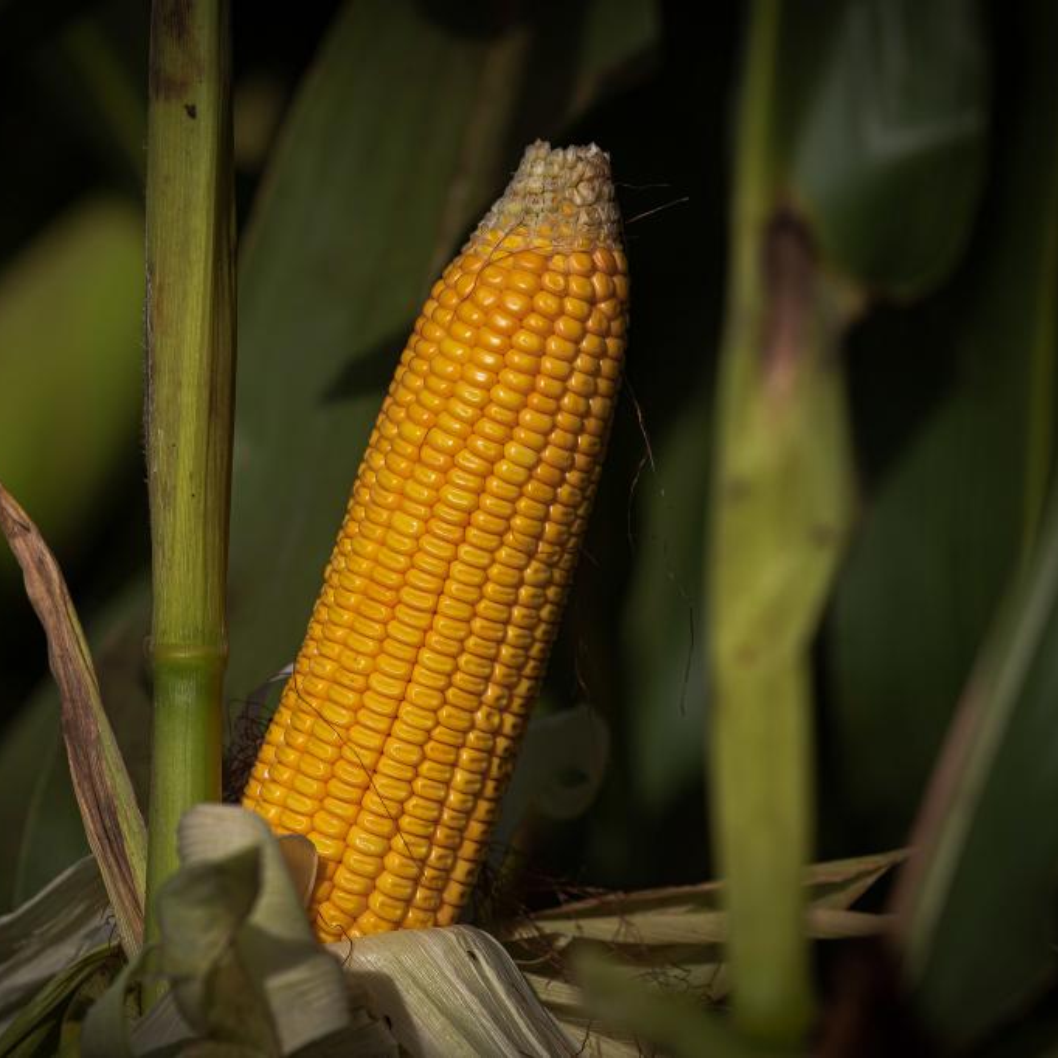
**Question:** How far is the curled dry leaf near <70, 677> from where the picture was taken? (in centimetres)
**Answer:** 39.5

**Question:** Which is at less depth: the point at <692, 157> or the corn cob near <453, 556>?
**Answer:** corn cob near <453, 556>

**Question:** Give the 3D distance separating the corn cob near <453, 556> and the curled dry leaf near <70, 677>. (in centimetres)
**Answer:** 8.9

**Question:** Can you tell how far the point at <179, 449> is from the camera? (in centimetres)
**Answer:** 36.7

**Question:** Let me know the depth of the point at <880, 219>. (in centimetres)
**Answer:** 34.1

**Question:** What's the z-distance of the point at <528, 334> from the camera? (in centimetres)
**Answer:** 36.9

